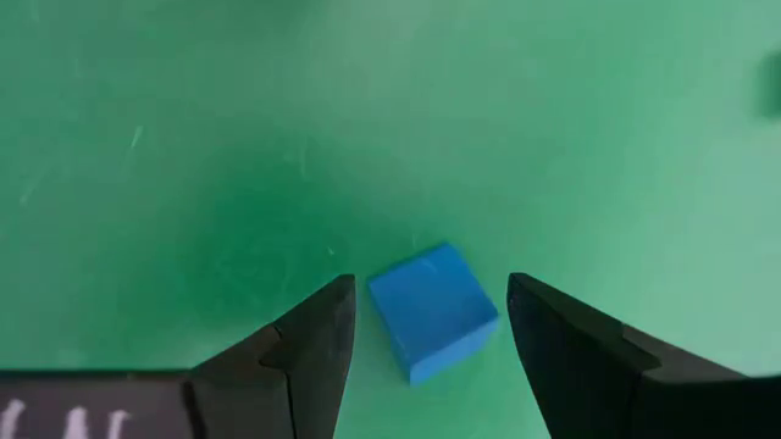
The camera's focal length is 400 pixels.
Input: Let's figure out how wide the blue cube @ (435, 310) is. Report lengths in m.
Output: About 0.032 metres across.
Input: what is distance of the blue cube @ (435, 310) to the camera
Report lengths in m.
Output: It's 0.119 metres away.
Input: If I'm looking through this camera, how far away is the green table @ (244, 145), in m?
Output: Maybe 0.109 metres.
